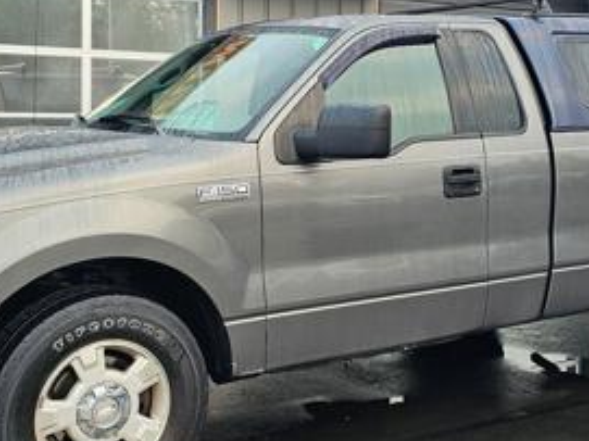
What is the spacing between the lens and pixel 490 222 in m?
4.78

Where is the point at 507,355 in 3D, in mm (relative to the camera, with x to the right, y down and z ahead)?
(1361, 855, 6392)

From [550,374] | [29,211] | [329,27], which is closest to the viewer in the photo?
[29,211]

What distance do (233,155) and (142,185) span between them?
42 centimetres

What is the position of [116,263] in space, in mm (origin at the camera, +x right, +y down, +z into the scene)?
(-700, 168, 3914)

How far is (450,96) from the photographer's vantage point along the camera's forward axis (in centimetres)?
480

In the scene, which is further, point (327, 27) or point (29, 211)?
point (327, 27)

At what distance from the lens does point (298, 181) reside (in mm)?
4170

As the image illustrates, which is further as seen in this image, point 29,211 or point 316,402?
point 316,402

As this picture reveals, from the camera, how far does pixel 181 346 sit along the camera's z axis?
3903mm

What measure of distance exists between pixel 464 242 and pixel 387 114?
0.95 m

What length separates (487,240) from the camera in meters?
4.78

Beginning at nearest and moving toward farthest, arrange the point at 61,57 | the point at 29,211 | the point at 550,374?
the point at 29,211
the point at 550,374
the point at 61,57

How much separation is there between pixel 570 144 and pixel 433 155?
2.97 feet

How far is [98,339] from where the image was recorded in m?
3.77

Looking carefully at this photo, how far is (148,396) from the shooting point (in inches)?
156

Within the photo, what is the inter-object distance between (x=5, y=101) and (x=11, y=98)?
8 centimetres

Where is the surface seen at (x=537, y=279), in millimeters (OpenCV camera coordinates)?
(1219, 290, 4983)

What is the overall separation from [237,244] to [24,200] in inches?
34.6

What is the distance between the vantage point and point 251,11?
39.0 feet

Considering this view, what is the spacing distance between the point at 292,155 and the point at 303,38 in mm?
792

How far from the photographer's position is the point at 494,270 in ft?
15.8
